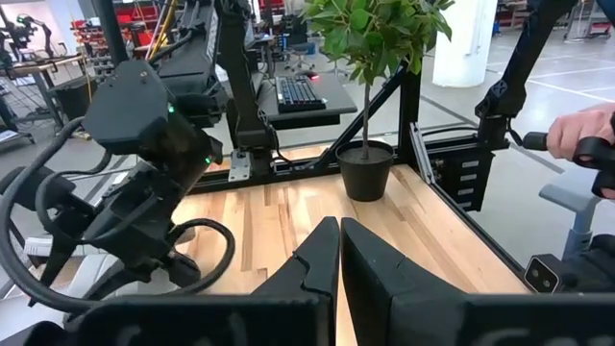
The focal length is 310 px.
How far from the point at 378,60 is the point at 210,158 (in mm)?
324

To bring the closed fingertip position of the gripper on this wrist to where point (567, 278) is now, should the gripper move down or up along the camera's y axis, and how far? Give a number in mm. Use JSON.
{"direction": "down", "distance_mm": 108}

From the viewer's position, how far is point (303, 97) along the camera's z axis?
1.089 m

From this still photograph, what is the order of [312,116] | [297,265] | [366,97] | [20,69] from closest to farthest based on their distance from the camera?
1. [297,265]
2. [366,97]
3. [312,116]
4. [20,69]

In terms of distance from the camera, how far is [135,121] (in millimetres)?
237

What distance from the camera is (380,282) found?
0.062 meters

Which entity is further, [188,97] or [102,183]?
[102,183]

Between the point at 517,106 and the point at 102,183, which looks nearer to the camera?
the point at 517,106

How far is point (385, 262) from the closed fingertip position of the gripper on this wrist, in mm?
39

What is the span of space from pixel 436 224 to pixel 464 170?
1.020 feet

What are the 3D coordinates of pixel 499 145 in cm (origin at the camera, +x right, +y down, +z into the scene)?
(48.3, -7.8, 78.9)

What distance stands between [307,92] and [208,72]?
83.3 centimetres

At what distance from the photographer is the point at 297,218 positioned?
0.621 metres

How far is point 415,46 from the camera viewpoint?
1.700 ft

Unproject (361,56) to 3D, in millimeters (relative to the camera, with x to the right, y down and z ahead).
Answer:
(86, -200, 518)

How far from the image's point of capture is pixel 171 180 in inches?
11.69

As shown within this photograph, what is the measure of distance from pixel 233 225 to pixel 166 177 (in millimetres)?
338

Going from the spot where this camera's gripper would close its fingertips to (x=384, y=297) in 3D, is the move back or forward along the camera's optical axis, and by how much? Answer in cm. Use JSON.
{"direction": "back", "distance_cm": 5.0}

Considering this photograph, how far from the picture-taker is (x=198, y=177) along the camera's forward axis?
0.322 meters

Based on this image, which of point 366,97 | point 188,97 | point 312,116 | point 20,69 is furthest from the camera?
point 20,69

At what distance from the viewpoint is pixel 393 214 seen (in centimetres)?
61.0

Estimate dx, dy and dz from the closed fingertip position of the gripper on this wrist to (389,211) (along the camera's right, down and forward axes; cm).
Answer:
(14.7, 5.2, 50.7)

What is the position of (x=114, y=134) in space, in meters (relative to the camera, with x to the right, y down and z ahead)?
(-0.148, -0.032, 0.233)

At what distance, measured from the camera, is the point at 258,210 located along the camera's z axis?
0.659 meters

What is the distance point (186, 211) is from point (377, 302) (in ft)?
2.204

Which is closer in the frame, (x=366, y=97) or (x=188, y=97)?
(x=188, y=97)

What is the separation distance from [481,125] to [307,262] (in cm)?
85.3
